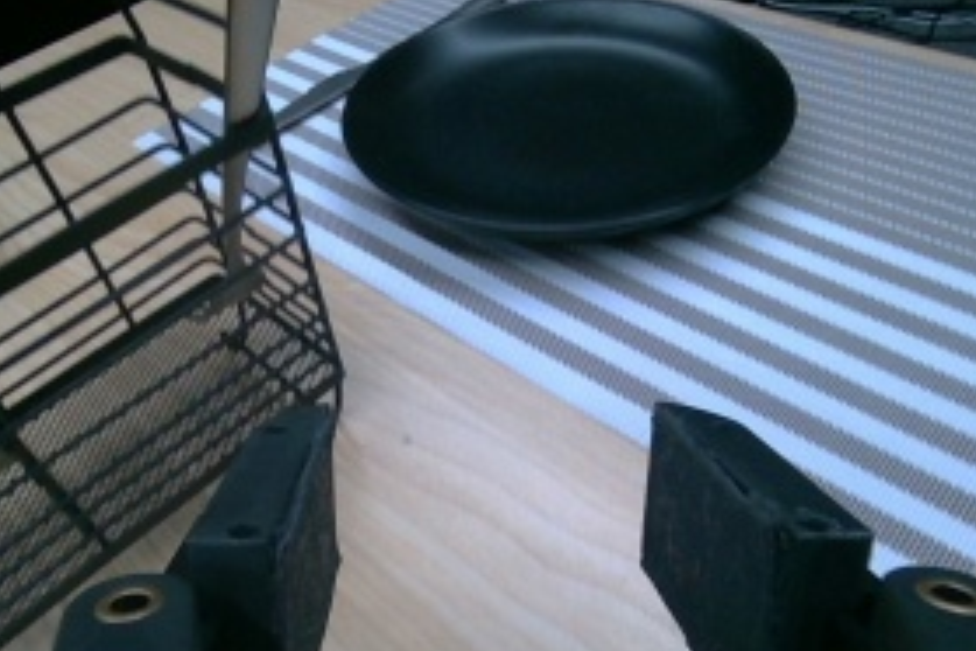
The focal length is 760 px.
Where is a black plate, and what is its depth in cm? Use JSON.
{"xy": [575, 110], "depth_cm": 39.0}
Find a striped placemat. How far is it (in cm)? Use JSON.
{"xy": [914, 253], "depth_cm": 31.0}
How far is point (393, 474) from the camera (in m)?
0.271
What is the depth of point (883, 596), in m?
0.068
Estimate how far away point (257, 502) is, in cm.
7.7
